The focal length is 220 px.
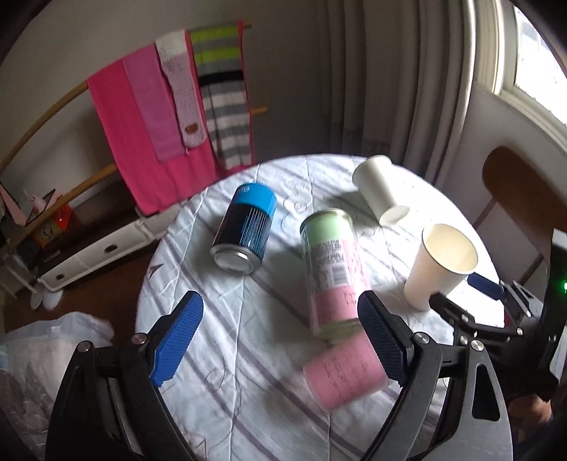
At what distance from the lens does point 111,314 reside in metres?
0.955

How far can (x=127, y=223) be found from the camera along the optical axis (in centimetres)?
101.9

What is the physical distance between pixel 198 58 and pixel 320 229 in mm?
917

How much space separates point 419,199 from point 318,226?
0.231 meters

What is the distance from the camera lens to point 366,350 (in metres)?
0.147

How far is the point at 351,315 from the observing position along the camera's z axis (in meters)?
0.166

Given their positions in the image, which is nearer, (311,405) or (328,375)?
(328,375)

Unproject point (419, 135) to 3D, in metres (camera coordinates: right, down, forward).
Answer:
(0.526, -0.364, 0.631)

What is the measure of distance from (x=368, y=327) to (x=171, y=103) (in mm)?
1013

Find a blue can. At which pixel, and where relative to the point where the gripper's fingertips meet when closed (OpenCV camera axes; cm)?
(246, 228), offset (-3.7, -4.0, 12.0)

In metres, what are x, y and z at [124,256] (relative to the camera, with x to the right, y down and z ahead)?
(-0.995, 0.148, 1.148)

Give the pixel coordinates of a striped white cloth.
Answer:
(226, 283)

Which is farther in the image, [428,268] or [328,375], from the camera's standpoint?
[428,268]

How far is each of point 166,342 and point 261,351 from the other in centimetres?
16.1

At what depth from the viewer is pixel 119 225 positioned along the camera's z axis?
1.010 m

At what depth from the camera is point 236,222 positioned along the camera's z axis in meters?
0.254

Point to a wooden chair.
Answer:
[524, 202]

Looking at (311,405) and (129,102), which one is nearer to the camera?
(311,405)

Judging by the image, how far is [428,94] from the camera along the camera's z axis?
495 millimetres

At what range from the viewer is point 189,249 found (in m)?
0.309

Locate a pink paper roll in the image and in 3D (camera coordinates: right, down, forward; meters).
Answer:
(345,372), at (0.053, 0.110, 0.142)
